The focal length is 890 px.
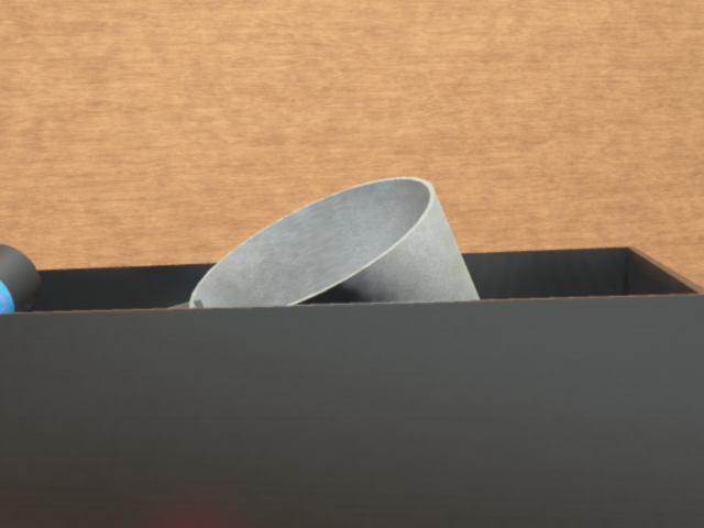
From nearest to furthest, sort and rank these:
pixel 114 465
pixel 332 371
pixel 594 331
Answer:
pixel 594 331 → pixel 332 371 → pixel 114 465

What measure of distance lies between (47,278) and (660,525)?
2.210ft

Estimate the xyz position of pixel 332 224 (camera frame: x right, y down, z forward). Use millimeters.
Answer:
(-14, -28, 642)

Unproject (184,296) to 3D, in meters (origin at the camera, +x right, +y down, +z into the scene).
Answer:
(-0.162, 0.031, 0.863)

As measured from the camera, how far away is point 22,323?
0.459m

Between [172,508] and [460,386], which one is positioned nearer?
[460,386]

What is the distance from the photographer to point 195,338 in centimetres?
43.9

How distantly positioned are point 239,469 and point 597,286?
441mm

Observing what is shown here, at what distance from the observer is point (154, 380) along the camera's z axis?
44.5 centimetres

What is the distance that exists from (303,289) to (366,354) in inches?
9.29

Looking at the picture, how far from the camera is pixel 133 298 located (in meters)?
0.875

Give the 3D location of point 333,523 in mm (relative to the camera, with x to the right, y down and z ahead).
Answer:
(-9, 125, 430)

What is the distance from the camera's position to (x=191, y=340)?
439 millimetres

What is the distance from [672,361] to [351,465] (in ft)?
0.508

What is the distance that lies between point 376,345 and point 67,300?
0.557 meters

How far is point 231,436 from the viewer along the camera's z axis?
438 mm

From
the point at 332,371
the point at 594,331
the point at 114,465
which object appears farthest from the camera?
the point at 114,465

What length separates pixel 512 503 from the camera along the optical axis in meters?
0.410

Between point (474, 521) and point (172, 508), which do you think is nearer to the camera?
point (474, 521)

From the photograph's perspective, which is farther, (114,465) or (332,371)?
(114,465)

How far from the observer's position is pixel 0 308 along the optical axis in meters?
0.681

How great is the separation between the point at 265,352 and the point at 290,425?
37mm

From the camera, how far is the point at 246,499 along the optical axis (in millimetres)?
439
